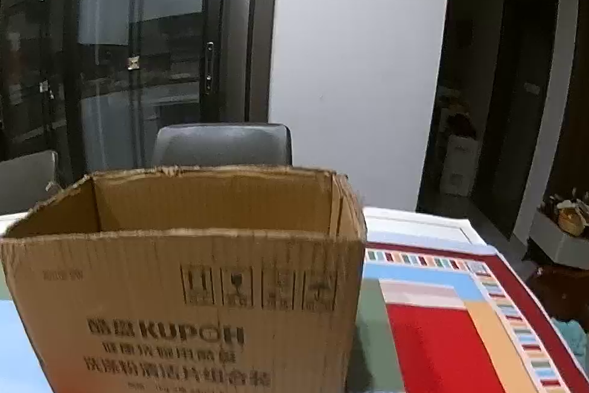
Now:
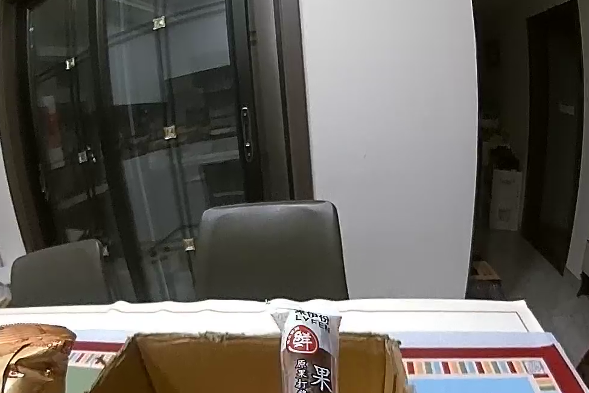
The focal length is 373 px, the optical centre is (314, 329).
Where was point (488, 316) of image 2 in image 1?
[432, 227]
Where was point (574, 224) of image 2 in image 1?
[525, 194]
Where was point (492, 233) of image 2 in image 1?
[442, 195]
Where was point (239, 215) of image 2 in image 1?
[194, 134]
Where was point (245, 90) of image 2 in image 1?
[212, 31]
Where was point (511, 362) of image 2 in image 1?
[454, 261]
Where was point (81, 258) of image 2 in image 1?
[36, 170]
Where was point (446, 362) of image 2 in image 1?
[389, 253]
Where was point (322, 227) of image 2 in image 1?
[275, 148]
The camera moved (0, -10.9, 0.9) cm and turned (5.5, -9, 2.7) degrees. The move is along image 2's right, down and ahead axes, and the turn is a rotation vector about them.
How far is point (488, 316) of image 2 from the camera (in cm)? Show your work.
Match in image 1: (432, 227)
Lens distortion: too large to triangulate
Depth ≈ 58.3 cm
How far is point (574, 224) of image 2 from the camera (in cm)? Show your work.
Match in image 1: (525, 194)
Lens distortion: too large to triangulate
Depth ≈ 207.0 cm
